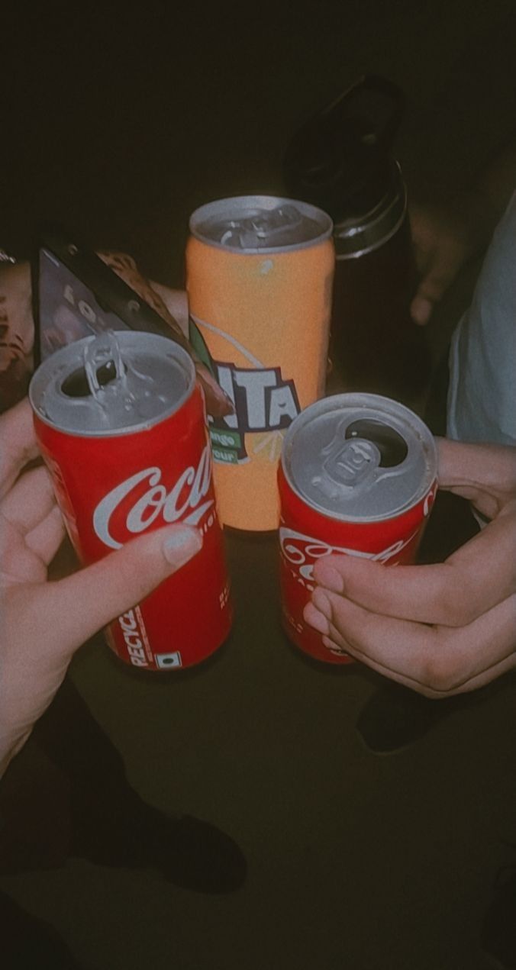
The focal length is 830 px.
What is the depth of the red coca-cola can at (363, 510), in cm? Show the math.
Opposite edges: (348, 393), (348, 662)
Physical size ≈ 9.3 cm
Size in the image = 662 - 393 = 269 px
Distance = focal length × physical size / size in the image = 830 × 9.3 / 269 = 28.7 cm
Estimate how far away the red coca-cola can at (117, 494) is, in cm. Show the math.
Opposite edges: (100, 334), (183, 669)
Physical size ≈ 11.4 cm
Size in the image = √((183 - 100)² + (669 - 334)²) = 345 px
Distance = focal length × physical size / size in the image = 830 × 11.4 / 345 = 27.4 cm
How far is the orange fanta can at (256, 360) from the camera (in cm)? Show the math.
Opposite edges: (260, 195), (260, 531)
Physical size ≈ 12.3 cm
Size in the image = 531 - 195 = 336 px
Distance = focal length × physical size / size in the image = 830 × 12.3 / 336 = 30.4 cm
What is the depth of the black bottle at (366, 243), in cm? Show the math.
Opposite edges: (377, 76), (412, 409)
Physical size ≈ 13.4 cm
Size in the image = √((412 - 377)² + (409 - 76)²) = 335 px
Distance = focal length × physical size / size in the image = 830 × 13.4 / 335 = 33.2 cm
